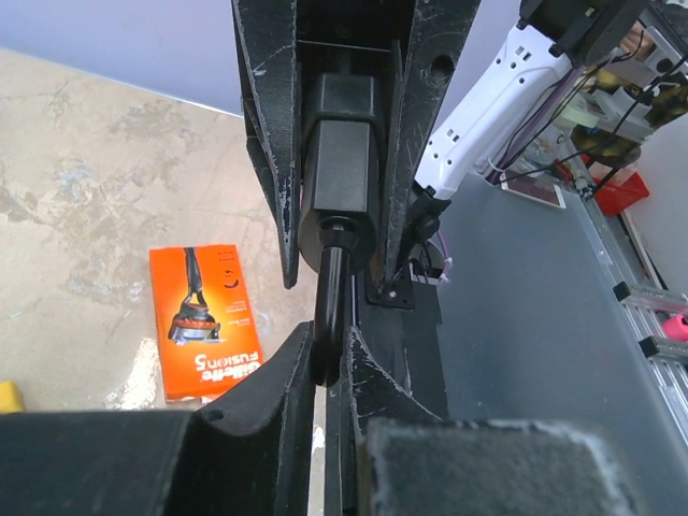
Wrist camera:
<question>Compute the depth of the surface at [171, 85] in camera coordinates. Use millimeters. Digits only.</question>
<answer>716</answer>
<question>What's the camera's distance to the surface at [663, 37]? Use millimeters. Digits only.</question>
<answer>583</answer>
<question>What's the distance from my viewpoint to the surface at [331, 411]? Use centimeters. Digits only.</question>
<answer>46.3</answer>
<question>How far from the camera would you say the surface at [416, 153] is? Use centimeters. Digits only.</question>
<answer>14.6</answer>
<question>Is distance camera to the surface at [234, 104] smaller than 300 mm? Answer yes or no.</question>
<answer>No.</answer>
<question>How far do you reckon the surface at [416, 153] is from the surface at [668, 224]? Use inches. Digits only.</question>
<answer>112.7</answer>
